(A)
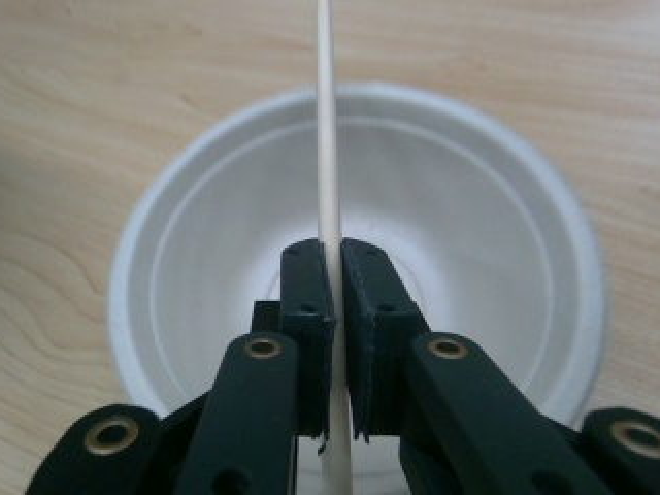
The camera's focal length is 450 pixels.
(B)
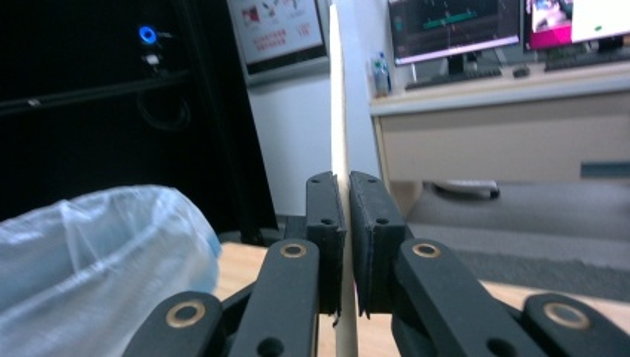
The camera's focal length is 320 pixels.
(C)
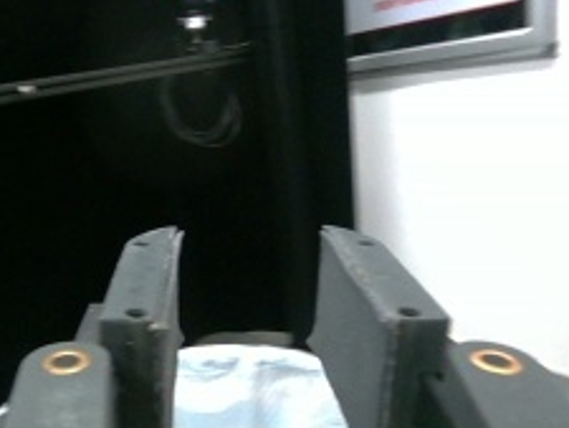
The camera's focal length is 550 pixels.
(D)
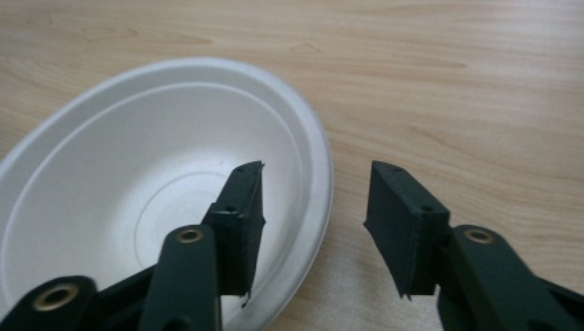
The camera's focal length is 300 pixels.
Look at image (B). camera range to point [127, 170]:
141.6 cm
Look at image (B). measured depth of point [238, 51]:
149.5 cm
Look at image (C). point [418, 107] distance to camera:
163.3 cm
